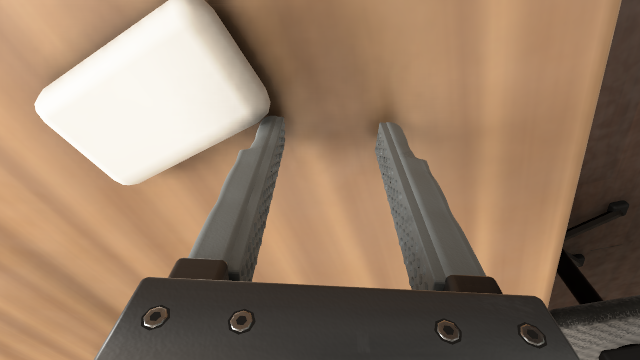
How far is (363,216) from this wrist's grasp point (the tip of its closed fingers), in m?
0.073

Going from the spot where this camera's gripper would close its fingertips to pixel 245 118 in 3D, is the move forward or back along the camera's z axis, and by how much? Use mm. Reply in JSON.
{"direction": "back", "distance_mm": 22}

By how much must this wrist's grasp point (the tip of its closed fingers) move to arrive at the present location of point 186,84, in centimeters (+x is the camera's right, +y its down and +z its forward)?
(-6.2, -1.6, -3.3)

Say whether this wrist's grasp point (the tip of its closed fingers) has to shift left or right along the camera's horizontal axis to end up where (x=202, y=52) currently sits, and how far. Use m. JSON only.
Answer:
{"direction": "left", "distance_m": 0.052}

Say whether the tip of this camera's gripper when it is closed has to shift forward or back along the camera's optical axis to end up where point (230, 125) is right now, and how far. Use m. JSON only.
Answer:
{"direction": "back", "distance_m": 0.020}

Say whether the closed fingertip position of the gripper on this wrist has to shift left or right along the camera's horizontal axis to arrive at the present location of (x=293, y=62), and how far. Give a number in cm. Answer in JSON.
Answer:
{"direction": "left", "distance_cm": 1.8}

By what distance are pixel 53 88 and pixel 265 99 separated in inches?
3.62

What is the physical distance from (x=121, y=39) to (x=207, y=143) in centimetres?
5.3

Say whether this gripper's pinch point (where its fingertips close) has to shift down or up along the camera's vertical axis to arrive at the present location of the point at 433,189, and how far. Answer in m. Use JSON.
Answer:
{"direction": "down", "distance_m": 0.028}

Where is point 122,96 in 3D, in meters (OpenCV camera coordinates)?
(-0.085, -0.036, 0.136)

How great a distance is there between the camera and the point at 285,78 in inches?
6.09

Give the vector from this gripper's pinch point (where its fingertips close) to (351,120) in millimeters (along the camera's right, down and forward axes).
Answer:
(11, -8, 3)

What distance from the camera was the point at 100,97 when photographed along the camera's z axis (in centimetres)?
13.6

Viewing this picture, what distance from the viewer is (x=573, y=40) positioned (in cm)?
14.6

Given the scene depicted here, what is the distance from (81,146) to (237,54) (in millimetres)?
90

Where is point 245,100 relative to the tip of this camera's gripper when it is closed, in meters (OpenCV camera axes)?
(-0.039, -0.011, -0.027)

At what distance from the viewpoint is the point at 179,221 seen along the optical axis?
215 mm

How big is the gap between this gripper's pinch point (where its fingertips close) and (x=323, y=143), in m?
0.013

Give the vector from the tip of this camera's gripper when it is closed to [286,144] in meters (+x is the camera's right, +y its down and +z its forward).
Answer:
(-0.025, 0.004, 0.012)

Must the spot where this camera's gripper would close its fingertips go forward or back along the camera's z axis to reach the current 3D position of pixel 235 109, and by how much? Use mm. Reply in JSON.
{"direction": "back", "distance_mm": 26}
